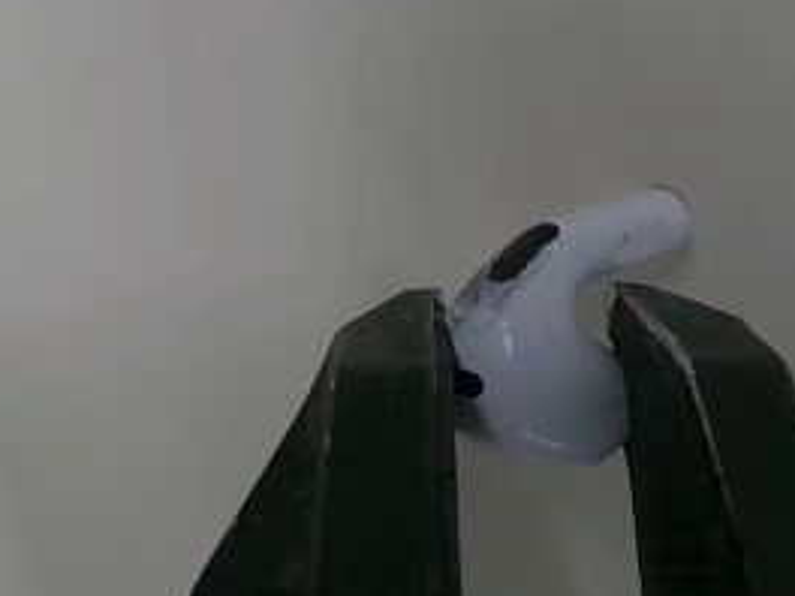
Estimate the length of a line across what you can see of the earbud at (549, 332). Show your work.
Real size ≈ 2.1 cm
Edge pixels: (513, 449), (589, 208)
Apparent size = √((589 - 513)² + (449 - 208)²) = 253 px
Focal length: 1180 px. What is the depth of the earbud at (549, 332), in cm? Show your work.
Distance = focal length × real size / apparent size = 1180 × 2.1 / 253 = 9.8 cm
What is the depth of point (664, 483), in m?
0.078
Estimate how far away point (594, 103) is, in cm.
10.5
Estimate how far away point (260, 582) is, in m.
0.067
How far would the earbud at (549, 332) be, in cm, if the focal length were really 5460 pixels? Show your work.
Distance = focal length × real size / apparent size = 5460 × 2.1 / 253 = 45.3 cm
